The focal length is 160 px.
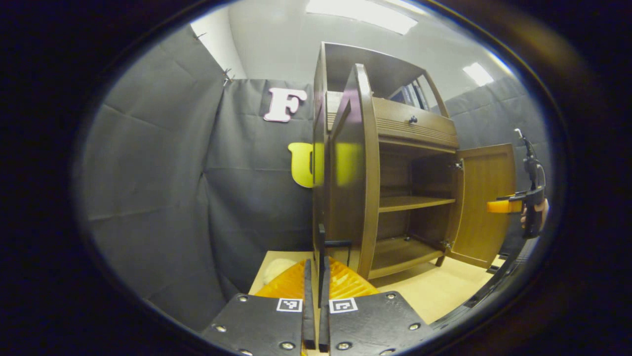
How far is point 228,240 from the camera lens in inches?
33.41

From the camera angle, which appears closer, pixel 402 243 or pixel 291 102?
pixel 402 243

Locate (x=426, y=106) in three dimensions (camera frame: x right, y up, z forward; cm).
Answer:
(59.9, 44.5, 61.2)

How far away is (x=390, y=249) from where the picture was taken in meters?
0.648

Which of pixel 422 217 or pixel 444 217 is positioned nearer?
pixel 444 217

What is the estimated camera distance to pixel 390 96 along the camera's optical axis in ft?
2.647

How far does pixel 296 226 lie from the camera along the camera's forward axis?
979 mm

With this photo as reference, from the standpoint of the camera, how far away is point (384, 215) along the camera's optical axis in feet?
2.757

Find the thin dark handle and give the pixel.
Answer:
(322,242)

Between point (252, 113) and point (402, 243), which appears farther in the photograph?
point (252, 113)

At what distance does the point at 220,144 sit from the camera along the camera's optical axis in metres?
0.886

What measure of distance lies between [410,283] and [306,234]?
730 millimetres

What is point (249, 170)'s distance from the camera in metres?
0.936

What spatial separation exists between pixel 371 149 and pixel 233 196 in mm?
953

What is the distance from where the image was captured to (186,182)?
59.5 cm

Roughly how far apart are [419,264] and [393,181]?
56.2 cm

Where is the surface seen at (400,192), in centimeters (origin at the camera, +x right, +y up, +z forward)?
(50.4, -9.4, 84.6)

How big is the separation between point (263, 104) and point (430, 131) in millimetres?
1080
